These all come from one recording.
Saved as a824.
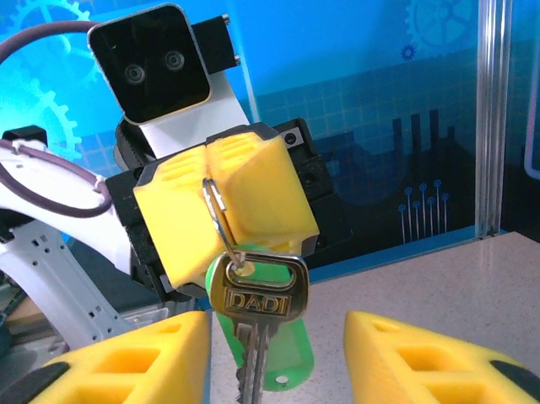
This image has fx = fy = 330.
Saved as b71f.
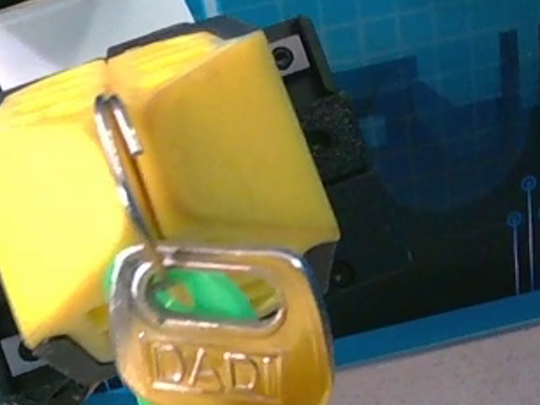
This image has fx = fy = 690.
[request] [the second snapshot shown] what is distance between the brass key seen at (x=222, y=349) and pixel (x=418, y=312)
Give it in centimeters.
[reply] 76.1 cm
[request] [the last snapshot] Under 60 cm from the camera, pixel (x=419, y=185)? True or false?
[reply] false
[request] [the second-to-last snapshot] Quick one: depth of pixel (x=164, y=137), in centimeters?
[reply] 16.6 cm
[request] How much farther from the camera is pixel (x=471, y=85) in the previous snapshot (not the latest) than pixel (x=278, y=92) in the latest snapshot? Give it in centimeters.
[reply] 60.1 cm
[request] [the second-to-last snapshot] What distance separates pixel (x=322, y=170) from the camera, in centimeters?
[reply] 16.4 cm
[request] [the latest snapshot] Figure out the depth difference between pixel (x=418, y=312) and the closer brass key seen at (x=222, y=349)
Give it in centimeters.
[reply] 73.3 cm
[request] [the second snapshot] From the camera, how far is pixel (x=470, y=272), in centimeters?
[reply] 80.3 cm
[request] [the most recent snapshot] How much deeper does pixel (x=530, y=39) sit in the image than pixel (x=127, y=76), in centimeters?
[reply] 62.0 cm
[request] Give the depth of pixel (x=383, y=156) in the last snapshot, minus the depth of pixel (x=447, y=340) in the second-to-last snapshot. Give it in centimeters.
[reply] 66.3 cm
